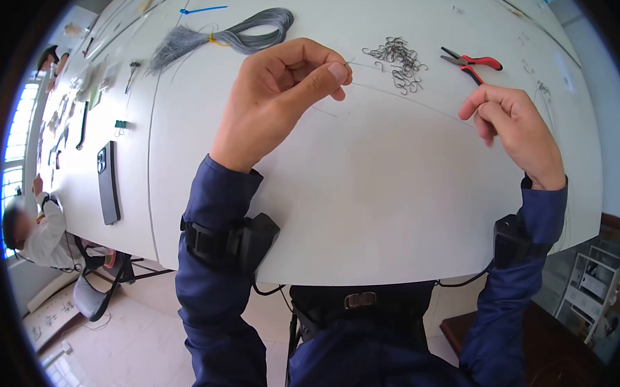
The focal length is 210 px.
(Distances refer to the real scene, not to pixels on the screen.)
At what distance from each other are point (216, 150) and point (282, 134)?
5.6cm

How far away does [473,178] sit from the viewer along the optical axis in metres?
0.193

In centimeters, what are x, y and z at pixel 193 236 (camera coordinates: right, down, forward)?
(-11.3, 3.9, 17.9)

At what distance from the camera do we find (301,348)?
339mm

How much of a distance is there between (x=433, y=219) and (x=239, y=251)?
0.217 metres

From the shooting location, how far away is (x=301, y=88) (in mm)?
137

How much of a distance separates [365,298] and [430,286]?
171mm

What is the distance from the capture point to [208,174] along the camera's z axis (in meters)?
0.162

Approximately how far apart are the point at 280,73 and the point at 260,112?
0.047 metres

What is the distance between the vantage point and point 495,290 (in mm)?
184

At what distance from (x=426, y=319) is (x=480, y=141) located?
4.133ft

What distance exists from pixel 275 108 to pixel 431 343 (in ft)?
4.643

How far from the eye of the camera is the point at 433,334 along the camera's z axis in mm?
927

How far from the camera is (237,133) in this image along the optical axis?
144mm

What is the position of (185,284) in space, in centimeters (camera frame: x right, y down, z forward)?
(-14.4, 9.9, 19.3)

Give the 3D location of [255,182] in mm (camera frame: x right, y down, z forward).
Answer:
(-54, -11, 205)

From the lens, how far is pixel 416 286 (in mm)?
392

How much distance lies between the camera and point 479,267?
0.701 feet
